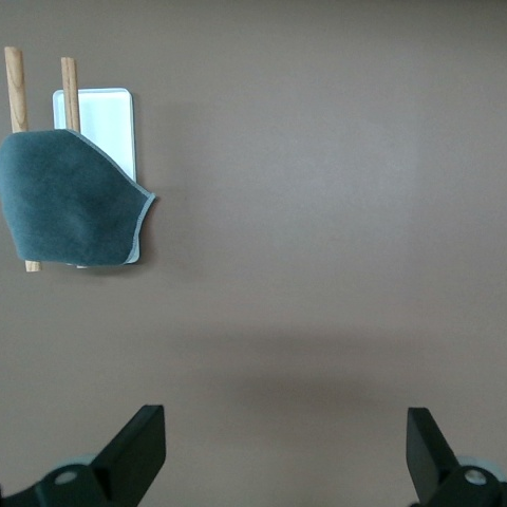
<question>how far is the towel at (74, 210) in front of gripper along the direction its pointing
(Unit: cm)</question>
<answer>Around 30.2cm</answer>
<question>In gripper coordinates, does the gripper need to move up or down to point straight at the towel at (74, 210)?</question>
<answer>Up</answer>
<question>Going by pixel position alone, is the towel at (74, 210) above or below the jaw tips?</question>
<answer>Above</answer>
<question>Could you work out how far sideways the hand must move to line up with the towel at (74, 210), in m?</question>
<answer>0.260m to the left</answer>
